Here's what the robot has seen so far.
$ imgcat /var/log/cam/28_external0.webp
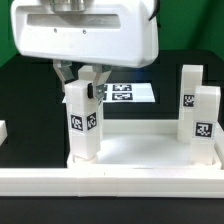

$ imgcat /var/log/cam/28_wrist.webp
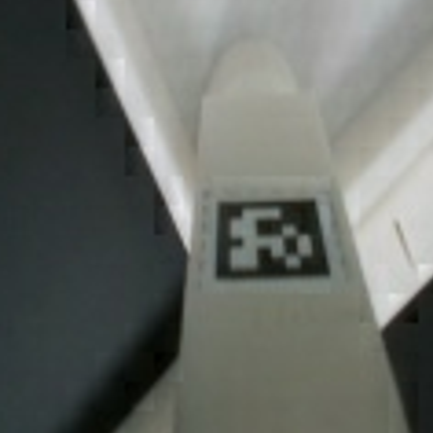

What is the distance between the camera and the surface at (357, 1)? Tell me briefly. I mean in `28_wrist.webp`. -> Along the camera's viewing axis, the surface at (357, 1) is 0.185 meters out.
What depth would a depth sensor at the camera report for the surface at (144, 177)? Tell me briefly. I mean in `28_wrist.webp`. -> The surface at (144, 177) appears at a camera distance of 0.201 meters.
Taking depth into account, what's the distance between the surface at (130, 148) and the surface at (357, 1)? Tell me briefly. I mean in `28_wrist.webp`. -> A string stretched from the surface at (130, 148) to the surface at (357, 1) would measure 0.081 meters.
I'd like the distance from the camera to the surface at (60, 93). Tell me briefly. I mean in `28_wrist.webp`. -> The estimated depth of the surface at (60, 93) from the camera is 0.194 meters.
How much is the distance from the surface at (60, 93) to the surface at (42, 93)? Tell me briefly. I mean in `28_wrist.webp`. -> The real-world distance between the surface at (60, 93) and the surface at (42, 93) is approximately 0.006 meters.
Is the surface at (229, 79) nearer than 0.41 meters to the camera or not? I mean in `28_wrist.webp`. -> Yes
